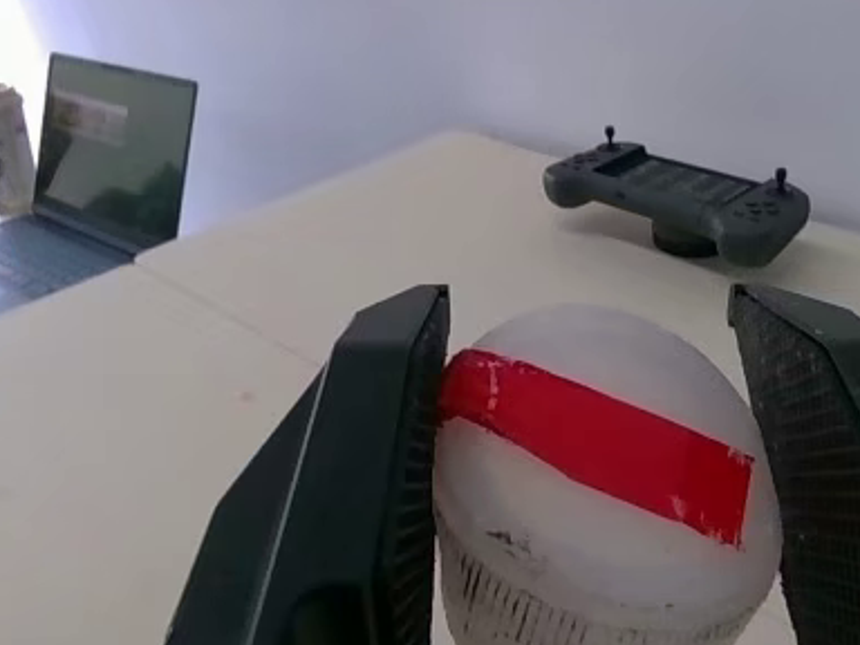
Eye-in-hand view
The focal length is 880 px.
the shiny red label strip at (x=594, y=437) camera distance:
8.0 centimetres.
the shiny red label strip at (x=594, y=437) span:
3.0 centimetres.
